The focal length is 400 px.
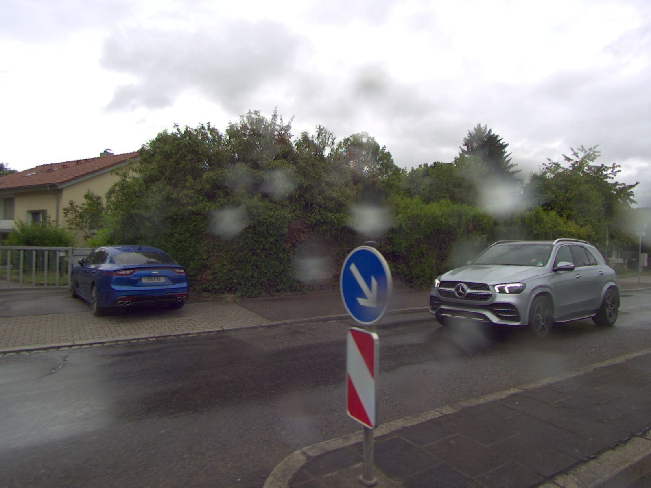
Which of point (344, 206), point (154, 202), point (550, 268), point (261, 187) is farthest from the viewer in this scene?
point (344, 206)

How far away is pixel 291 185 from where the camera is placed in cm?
1134

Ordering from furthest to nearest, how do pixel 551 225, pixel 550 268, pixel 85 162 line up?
pixel 85 162 → pixel 551 225 → pixel 550 268

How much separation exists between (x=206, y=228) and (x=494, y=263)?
699 centimetres

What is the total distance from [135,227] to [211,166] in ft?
14.5

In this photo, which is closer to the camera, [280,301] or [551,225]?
[280,301]

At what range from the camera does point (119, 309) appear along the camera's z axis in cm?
810

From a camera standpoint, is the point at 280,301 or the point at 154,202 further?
the point at 154,202

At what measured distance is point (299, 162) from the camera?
38.9ft

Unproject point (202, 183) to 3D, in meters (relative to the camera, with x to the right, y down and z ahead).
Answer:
(-3.28, -1.56, 10.51)

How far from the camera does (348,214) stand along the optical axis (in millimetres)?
12140

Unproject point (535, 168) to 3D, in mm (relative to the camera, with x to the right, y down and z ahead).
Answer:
(12909, -4498, 25476)

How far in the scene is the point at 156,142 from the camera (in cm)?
1058

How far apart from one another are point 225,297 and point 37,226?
1347 centimetres

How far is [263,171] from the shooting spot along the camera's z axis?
1099 centimetres

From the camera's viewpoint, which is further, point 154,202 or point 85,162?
point 85,162

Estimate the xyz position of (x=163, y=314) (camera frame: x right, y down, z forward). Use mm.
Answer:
(-3294, 1383, 7949)

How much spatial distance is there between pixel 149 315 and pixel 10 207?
2583 centimetres

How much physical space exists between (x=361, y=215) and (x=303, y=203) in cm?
193

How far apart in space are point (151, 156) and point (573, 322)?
12369 millimetres

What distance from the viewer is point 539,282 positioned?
282 inches

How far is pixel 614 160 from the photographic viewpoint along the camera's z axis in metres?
38.7

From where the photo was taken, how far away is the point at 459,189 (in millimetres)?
27681
